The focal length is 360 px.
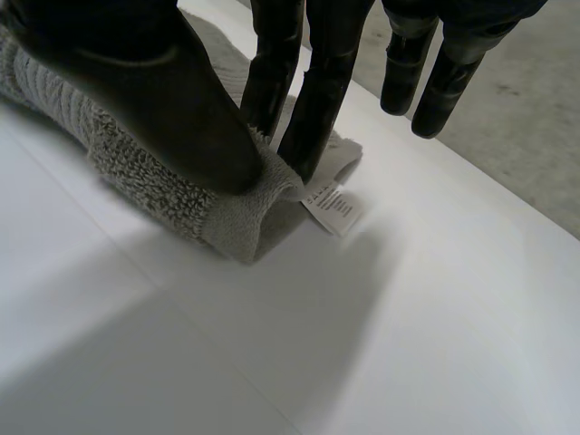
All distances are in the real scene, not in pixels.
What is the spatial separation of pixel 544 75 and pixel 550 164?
12.2cm

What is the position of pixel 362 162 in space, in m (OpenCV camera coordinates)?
(0.085, -0.059, 0.404)

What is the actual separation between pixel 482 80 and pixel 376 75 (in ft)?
0.515

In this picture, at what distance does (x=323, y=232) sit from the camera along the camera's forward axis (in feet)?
1.030

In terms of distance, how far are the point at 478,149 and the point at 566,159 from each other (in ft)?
0.367

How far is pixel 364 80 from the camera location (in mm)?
594

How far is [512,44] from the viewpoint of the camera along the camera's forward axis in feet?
1.586

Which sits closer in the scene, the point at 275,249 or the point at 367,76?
the point at 275,249

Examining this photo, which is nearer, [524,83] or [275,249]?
[275,249]

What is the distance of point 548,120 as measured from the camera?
0.488 metres

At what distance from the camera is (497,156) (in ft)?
1.744

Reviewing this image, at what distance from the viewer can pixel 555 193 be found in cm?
50.9

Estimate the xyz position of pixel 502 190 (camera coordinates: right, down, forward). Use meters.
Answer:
(0.315, -0.035, 0.517)

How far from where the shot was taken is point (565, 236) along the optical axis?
0.504 m

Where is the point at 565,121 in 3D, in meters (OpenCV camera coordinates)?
(0.379, -0.126, 0.480)

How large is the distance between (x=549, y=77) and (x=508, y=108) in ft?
0.187

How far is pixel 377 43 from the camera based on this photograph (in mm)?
568

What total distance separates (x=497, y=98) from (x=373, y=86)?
184 mm

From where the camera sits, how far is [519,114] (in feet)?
1.649

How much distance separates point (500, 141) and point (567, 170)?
0.094 metres
